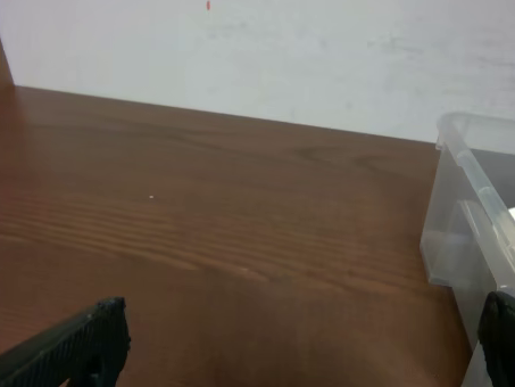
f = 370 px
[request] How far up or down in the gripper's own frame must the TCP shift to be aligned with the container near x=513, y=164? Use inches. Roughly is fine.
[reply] down: 3 inches
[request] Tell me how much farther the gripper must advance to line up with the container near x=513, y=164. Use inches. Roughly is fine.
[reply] approx. 10 inches
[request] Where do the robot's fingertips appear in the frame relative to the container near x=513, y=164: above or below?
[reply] below
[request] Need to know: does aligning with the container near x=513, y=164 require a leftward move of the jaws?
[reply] no
